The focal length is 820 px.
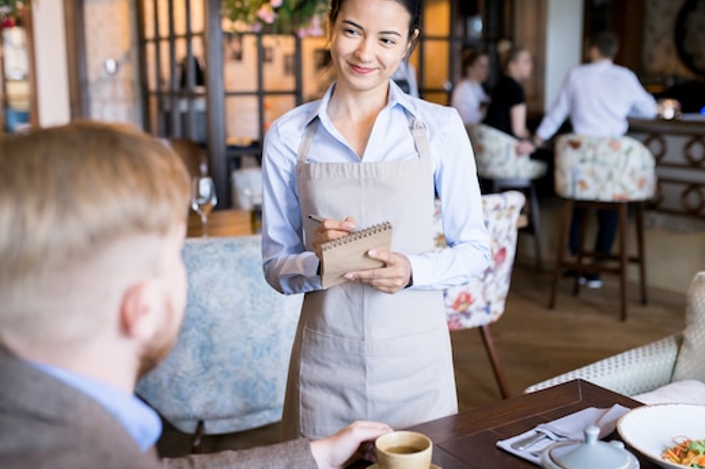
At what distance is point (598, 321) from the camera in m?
4.55

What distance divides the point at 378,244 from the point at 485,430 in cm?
36

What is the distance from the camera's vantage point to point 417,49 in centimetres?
723

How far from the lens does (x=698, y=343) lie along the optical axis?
2165 millimetres

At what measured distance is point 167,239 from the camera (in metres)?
0.72

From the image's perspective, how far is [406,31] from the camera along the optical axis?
162 cm

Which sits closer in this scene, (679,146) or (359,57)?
(359,57)

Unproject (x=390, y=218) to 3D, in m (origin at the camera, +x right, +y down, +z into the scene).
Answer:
(0.07, -0.03, 1.60)

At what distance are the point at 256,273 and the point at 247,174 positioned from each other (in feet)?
5.20

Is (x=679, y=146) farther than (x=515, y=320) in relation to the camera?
Yes

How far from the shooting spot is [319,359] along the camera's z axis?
1.63 m

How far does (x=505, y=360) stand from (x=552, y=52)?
4254 mm

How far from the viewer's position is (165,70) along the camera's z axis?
652 cm

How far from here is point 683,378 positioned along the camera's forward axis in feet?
7.17

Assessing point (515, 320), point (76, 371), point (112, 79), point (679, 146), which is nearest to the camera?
point (76, 371)

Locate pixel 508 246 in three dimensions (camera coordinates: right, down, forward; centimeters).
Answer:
(60, 5, 317)

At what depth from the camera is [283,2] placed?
4.53 meters

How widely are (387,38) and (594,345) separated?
116 inches

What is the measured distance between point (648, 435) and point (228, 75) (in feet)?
16.8

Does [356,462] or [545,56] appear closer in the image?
[356,462]

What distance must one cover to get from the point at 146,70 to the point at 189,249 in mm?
4686

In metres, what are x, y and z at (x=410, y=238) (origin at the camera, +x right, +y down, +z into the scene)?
(0.12, 0.01, 1.62)

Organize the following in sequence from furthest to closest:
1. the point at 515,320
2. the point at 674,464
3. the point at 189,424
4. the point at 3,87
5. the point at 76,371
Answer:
1. the point at 3,87
2. the point at 515,320
3. the point at 189,424
4. the point at 674,464
5. the point at 76,371
